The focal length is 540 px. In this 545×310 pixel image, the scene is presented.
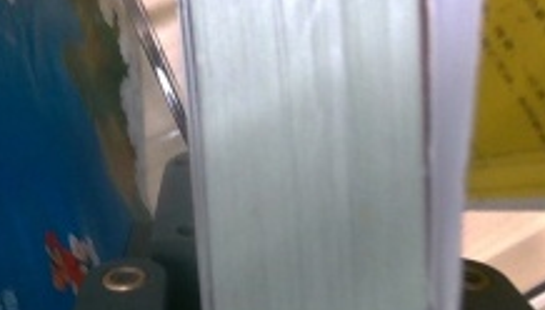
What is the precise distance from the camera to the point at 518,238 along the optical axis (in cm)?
30.8

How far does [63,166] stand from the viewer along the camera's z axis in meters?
0.162

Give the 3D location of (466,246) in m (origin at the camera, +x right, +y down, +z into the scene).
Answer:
(0.103, 0.049, 0.304)

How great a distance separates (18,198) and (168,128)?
0.154 m

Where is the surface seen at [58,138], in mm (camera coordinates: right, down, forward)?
(-67, -5, 164)

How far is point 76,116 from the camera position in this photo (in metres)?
0.184

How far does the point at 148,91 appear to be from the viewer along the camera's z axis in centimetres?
28.3

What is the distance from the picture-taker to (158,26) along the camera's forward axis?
0.284m

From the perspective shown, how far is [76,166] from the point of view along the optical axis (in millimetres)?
174

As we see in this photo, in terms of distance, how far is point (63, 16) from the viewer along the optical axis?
0.183 metres

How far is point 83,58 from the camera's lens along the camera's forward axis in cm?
20.3

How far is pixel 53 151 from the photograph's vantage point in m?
0.157

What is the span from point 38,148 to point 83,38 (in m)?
0.074

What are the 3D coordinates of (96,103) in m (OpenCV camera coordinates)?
(-0.071, -0.020, 0.210)
